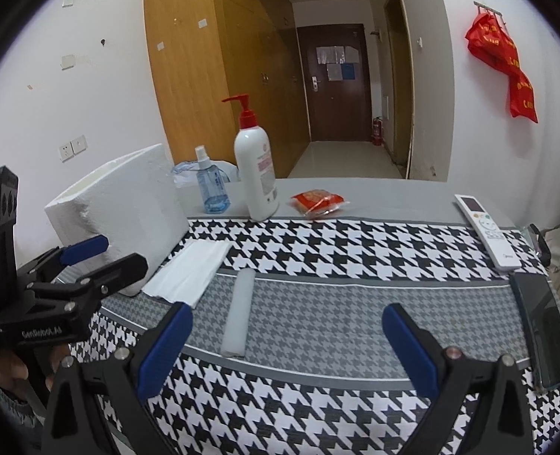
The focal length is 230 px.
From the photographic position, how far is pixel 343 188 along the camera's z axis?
427 mm

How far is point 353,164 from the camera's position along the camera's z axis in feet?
8.425

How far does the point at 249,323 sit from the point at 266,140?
0.835 feet

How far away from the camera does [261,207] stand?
356 millimetres

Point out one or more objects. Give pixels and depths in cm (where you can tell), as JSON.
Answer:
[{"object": "white remote", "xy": [486, 231]}, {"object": "dark phone", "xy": [544, 328]}, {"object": "foam box", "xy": [126, 216], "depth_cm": 25.0}]

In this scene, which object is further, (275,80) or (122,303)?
(275,80)

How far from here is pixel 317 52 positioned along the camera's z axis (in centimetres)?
275.0

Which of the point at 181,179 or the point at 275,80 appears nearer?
the point at 181,179

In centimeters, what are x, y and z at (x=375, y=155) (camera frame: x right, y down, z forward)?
(126.8, -97.5, 277.2)

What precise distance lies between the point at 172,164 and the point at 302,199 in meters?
1.548

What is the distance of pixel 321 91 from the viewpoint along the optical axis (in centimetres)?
313.2

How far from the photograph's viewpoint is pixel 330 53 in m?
2.716

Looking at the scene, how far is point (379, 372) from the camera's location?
5.85 inches

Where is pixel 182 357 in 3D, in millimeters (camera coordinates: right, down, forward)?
(-99, 127, 185)

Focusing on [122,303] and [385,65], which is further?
[385,65]

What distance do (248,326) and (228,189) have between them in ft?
1.185

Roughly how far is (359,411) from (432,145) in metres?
1.596

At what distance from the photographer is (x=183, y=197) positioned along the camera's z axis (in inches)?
20.42
